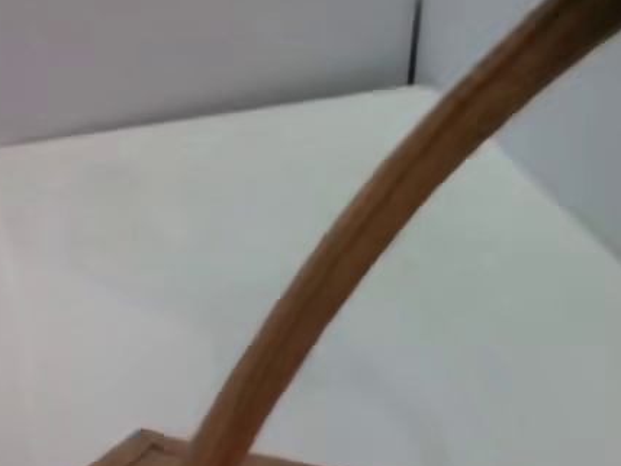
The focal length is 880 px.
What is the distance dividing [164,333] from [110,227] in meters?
0.125

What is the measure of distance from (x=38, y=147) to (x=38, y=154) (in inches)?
0.46

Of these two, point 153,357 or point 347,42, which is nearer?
point 153,357

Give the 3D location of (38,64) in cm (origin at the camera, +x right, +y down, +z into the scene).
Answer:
(-21.3, -13.2, 70.0)

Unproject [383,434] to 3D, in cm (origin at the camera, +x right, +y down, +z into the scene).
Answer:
(3.9, 10.8, 46.9)

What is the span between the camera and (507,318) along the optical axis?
549mm

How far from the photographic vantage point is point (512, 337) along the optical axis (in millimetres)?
535

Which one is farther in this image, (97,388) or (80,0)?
(80,0)

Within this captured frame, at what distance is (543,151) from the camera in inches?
26.23

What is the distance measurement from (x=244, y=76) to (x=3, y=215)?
9.62 inches

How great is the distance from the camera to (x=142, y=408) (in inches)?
19.09

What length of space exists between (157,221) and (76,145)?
5.32 inches

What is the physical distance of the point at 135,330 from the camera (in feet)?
1.770

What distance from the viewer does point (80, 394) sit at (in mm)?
494

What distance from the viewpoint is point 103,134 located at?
741mm

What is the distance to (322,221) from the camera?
2.100 feet

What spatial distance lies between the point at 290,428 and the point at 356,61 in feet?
1.409

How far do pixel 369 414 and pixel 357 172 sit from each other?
262 millimetres

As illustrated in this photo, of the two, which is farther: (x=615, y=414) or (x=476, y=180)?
(x=476, y=180)

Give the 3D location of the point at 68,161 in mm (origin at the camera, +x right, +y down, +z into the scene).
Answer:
(-191, -56, 704)

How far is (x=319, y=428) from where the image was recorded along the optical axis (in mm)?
472
